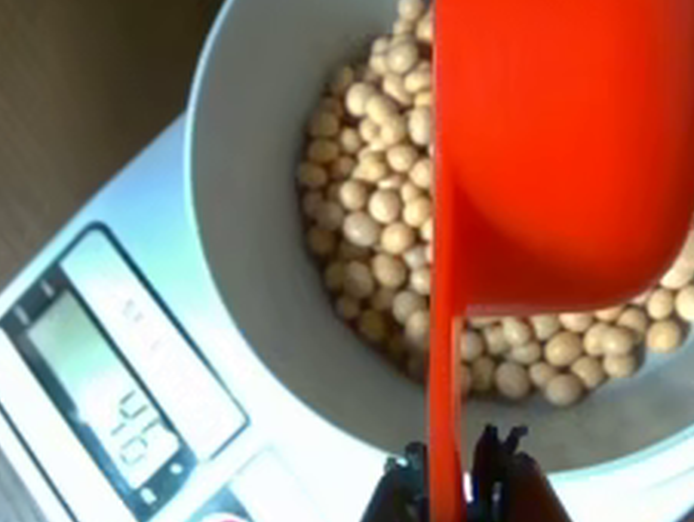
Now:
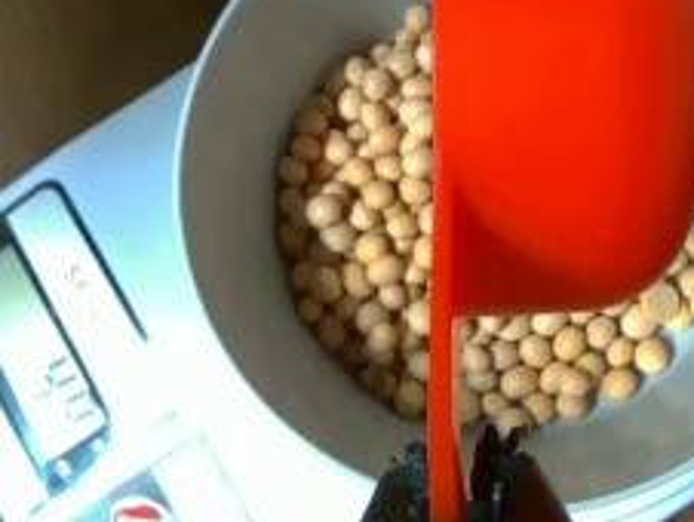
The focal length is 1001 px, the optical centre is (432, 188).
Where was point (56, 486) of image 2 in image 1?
[144, 513]
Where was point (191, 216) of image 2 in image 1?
[212, 236]
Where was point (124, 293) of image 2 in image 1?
[178, 320]
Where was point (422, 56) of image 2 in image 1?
[421, 42]
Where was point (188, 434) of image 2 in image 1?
[258, 447]
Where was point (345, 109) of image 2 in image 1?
[353, 106]
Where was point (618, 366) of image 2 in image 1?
[661, 319]
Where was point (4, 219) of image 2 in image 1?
[58, 266]
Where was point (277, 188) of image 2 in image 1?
[300, 195]
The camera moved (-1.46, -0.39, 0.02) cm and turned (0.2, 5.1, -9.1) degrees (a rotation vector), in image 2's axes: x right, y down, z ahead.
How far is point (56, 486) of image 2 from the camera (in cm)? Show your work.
In image 1: (144, 513)
Lens distortion: small
Corrected for the turn = (144, 513) rotated by (-0.2, -5.1, 9.1) degrees = (-6, 469)
Parallax in x = -6 - 56 = -62 px
Pixels from centre = -6 - 432 = -438 px
Depth = (focal length * move right - pixels from centre * move ahead) / parallax = (1001 * (-1.46) - (-438) * 0.02) / (-62) = (-1461.46 - (-8.76)) / (-62) = -1452.7 / (-62) = 23.4 cm
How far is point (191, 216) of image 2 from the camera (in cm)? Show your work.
In image 1: (212, 236)
Lens distortion: small
Corrected for the turn = (212, 236) rotated by (-0.2, -5.1, 9.1) degrees = (112, 197)
Parallax in x = 112 - 191 = -79 px
Pixels from centre = 112 - 432 = -320 px
Depth = (focal length * move right - pixels from centre * move ahead) / parallax = (1001 * (-1.46) - (-320) * 0.02) / (-79) = (-1461.46 - (-6.4)) / (-79) = -1455.06 / (-79) = 18.4 cm
